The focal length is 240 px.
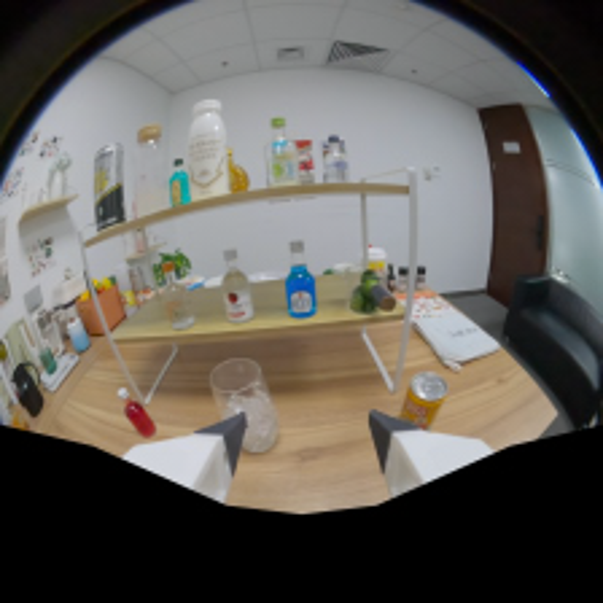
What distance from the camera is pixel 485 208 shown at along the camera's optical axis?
1971 mm

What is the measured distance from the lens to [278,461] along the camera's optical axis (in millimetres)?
270

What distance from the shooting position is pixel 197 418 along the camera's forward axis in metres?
0.344

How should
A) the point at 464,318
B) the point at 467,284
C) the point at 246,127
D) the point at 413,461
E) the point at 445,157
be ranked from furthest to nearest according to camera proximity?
1. the point at 467,284
2. the point at 445,157
3. the point at 246,127
4. the point at 464,318
5. the point at 413,461

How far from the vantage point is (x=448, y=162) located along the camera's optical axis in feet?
5.809

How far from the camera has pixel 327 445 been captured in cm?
29.1

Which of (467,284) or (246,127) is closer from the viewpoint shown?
(246,127)

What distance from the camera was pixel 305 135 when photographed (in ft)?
5.498

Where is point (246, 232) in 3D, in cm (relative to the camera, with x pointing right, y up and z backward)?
(-49.2, 62.7, -199.2)

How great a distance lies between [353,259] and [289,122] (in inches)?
56.49

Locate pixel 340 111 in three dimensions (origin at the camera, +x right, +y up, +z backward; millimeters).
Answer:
(355, 1749, -1578)

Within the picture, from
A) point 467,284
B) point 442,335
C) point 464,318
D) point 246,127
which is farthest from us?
point 467,284

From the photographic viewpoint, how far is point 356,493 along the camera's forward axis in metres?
0.211

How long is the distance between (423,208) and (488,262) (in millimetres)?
1266

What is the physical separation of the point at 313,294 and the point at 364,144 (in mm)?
2092

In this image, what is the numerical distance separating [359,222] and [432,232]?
2.694 ft

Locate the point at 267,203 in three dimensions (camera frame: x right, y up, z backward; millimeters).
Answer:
(-293, 869, -1902)

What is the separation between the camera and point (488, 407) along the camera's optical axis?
0.913 feet

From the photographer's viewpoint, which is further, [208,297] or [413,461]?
[208,297]

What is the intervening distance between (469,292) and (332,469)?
9.748 feet

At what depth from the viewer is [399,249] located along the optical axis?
213.7 cm

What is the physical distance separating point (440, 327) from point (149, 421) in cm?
64.6

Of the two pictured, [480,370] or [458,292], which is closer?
[480,370]
